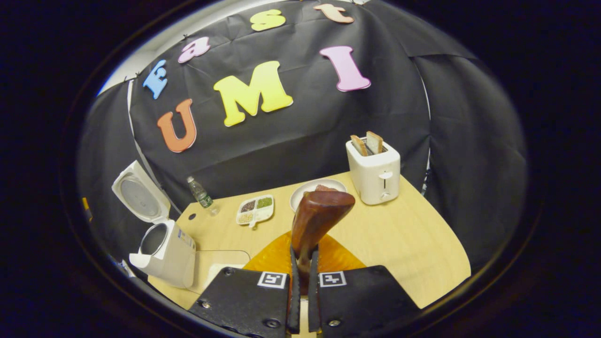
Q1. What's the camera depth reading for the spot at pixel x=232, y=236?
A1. 17.6 inches

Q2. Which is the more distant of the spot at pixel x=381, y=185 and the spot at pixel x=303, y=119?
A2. the spot at pixel x=303, y=119

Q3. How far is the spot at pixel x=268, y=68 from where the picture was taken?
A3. 21.8 inches

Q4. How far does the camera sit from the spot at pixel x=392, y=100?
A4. 23.2 inches

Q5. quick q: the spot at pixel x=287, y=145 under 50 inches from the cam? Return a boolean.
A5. true

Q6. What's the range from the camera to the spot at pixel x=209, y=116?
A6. 24.4 inches

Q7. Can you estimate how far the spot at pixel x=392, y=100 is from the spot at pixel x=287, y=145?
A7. 24.1 inches

